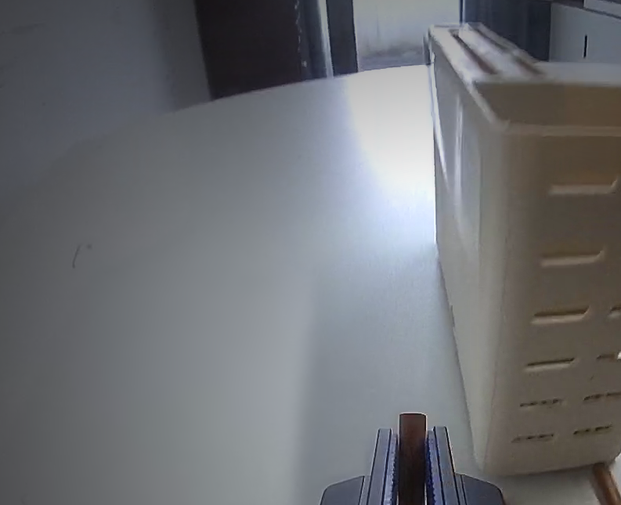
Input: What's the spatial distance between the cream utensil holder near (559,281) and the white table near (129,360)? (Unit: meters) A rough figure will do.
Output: 0.28
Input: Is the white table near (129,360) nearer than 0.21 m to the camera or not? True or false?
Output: false
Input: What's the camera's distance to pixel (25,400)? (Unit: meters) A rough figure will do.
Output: 0.30
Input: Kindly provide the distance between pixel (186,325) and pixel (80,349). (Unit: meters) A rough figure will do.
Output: 0.09
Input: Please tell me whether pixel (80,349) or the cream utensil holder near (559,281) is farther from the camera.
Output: pixel (80,349)
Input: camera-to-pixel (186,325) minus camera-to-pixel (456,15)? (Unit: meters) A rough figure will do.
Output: -2.46
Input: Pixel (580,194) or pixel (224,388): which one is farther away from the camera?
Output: pixel (224,388)
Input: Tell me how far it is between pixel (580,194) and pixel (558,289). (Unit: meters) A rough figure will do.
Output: 0.03
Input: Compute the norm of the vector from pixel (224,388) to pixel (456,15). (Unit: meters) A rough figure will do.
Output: 3.15
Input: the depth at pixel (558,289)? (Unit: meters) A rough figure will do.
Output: 0.13
